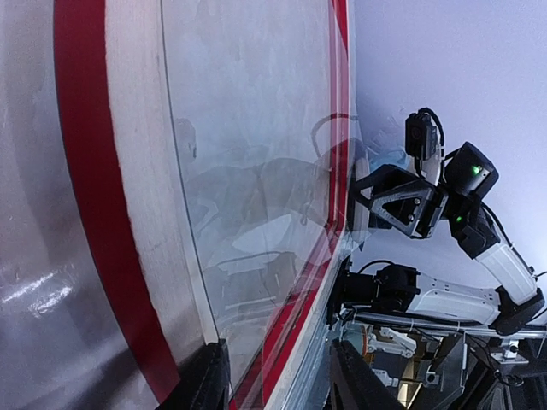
**Question:** depth check: the surface at (403, 257) vs the surface at (414, 155), which is farther
**Answer:** The surface at (403, 257).

**Question:** How far does the camera sit from the surface at (220, 236)?
**Answer:** 5.3 in.

**Question:** Report the depth value at the surface at (225, 371).
**Answer:** 3.5 in.

**Question:** Of the surface at (134, 346) and the surface at (326, 75), which has the smaller depth?
**Answer:** The surface at (134, 346).

**Question:** Does the surface at (108, 392) sit beyond the 5 in mark from the camera?
**Answer:** No.

**Question:** What is the Euclidean distance between the surface at (403, 257) and the surface at (134, 346)?
**Answer:** 30.8 in.

**Question:** Give an estimate of the distance between the surface at (225, 371) and the surface at (414, 155).
**Answer:** 12.9 in.

